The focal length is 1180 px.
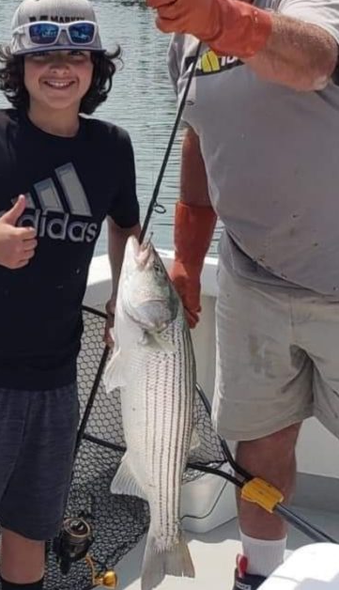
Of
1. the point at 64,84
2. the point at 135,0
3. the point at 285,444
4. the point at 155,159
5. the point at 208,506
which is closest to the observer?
the point at 64,84

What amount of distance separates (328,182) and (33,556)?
1.10 m

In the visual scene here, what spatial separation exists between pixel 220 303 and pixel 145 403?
2.14 ft

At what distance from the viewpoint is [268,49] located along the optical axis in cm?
218

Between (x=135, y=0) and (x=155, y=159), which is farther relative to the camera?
(x=135, y=0)

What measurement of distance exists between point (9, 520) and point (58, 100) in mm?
953

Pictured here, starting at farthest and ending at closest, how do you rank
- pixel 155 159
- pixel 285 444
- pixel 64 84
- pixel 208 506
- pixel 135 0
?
1. pixel 135 0
2. pixel 155 159
3. pixel 208 506
4. pixel 285 444
5. pixel 64 84

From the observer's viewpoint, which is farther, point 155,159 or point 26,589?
point 155,159

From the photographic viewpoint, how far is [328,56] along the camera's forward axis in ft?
7.54

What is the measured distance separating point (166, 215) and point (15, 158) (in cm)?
984

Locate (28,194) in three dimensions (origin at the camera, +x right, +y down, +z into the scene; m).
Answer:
(-0.30, -0.21, 2.51)

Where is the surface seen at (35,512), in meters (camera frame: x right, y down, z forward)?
(-0.30, 0.49, 2.67)

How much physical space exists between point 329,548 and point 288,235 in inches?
39.8

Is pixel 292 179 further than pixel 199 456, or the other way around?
pixel 199 456

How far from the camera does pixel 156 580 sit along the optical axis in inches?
102

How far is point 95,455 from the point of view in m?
3.51

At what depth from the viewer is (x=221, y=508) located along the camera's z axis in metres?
3.99

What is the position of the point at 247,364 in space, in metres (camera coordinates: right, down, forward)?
(0.19, 0.17, 2.93)

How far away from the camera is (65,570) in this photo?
10.6 feet

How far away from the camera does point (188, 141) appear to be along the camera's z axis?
3.15 metres

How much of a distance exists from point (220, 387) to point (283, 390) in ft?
0.57

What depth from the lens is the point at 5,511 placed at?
2684mm

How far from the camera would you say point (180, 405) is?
2.43 m
